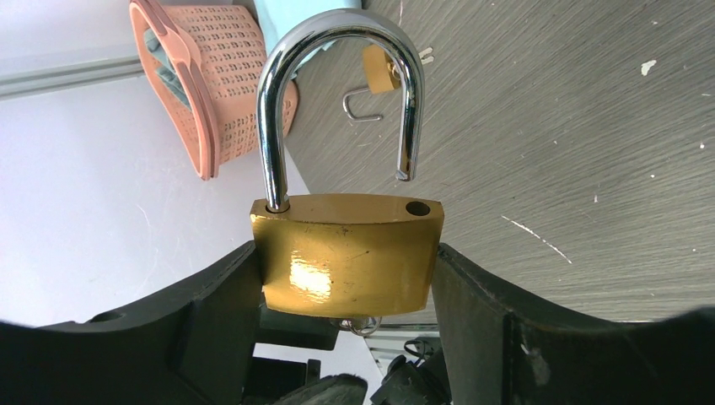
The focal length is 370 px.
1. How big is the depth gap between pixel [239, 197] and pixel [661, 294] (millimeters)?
Depth difference is 481 millimeters.
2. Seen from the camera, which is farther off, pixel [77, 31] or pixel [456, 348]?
The more distant is pixel [77, 31].
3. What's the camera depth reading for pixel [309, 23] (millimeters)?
96 millimeters.
